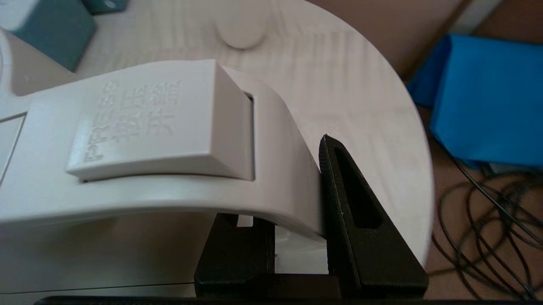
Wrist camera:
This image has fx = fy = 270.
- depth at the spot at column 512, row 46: 21.3in.
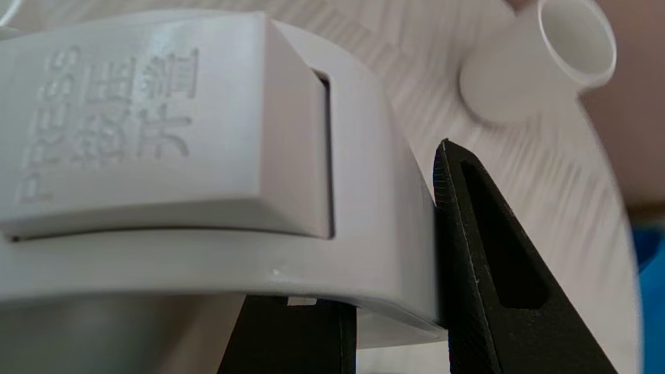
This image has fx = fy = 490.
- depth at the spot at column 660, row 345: 26.8in.
